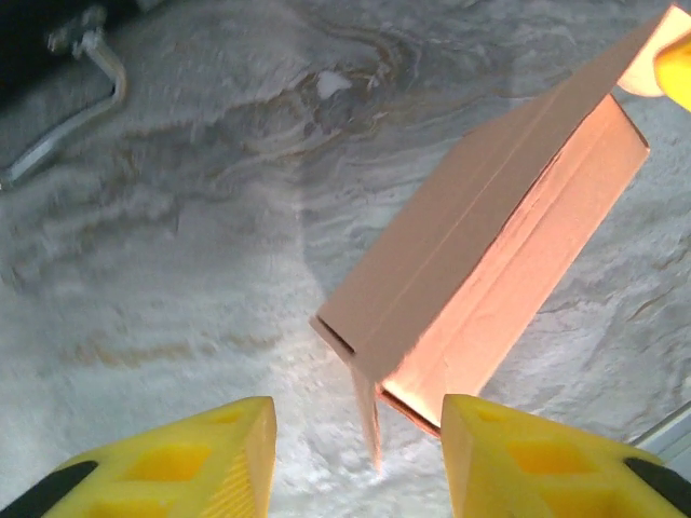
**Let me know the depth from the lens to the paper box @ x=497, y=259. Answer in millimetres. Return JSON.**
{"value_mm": 154}

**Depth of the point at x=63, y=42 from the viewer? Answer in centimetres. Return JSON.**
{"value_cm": 22.9}

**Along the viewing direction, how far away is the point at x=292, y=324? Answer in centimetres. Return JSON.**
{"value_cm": 25.3}

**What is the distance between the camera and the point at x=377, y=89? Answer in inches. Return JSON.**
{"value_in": 10.8}

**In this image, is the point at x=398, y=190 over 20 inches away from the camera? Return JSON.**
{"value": false}

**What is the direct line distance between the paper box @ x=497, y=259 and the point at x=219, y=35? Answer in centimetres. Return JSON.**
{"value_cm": 23.0}

